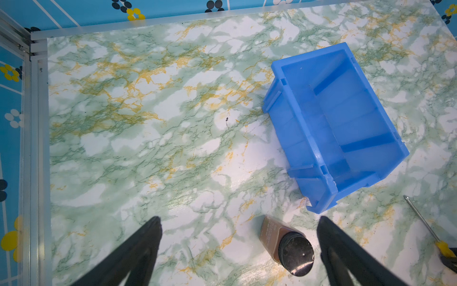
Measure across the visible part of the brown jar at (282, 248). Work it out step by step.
Actual size: about 4.8 cm
Edges: (274, 260), (297, 230)
Size in pixels = sqrt((297 - 274)^2 + (260 - 230)^2) = 38 px
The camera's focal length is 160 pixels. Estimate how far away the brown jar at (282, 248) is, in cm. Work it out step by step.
Distance from the camera = focal length * actual size / size in pixels = 160 * 4.8 / 38 = 20.2 cm
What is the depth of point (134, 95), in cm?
32.3
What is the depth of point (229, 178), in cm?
31.0
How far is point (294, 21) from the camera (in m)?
0.437
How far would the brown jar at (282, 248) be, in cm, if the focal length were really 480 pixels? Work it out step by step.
Distance from the camera = focal length * actual size / size in pixels = 480 * 4.8 / 38 = 60.6 cm
